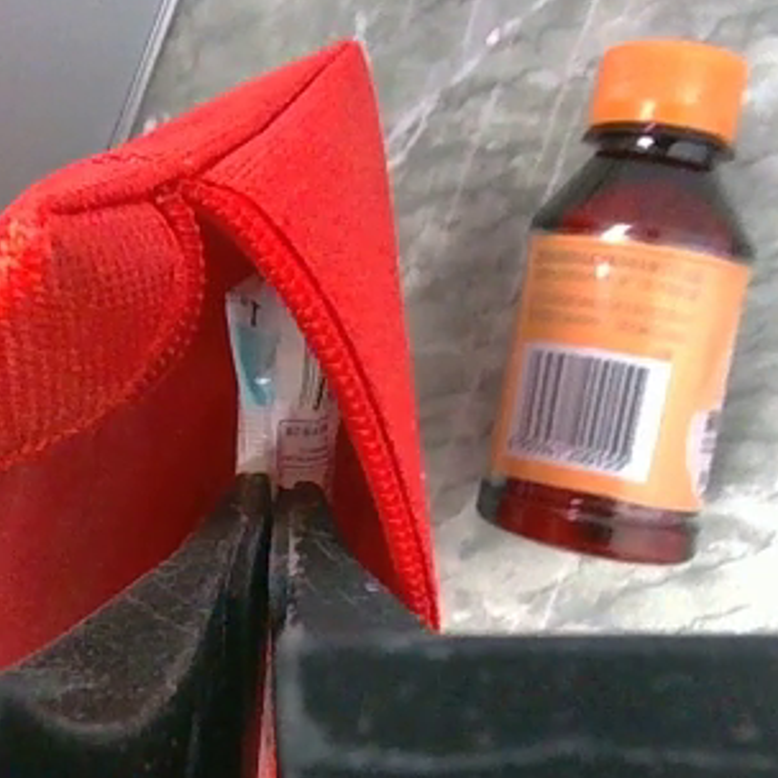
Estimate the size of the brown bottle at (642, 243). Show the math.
Physical span ≈ 9.9 cm
Edges: (581, 552), (682, 42)
Span in the image = √((682 − 581)² + (552 − 42)²) = 520 px
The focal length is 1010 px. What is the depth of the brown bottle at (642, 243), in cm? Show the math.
Depth = focal length × physical span ÷ span in the image = 1010 × 9.9 ÷ 520 = 19.2 cm
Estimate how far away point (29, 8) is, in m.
0.183
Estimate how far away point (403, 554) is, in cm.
12.6
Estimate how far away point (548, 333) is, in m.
0.194
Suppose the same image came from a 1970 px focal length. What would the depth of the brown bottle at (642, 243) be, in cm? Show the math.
Depth = focal length × physical span ÷ span in the image = 1970 × 9.9 ÷ 520 = 37.5 cm
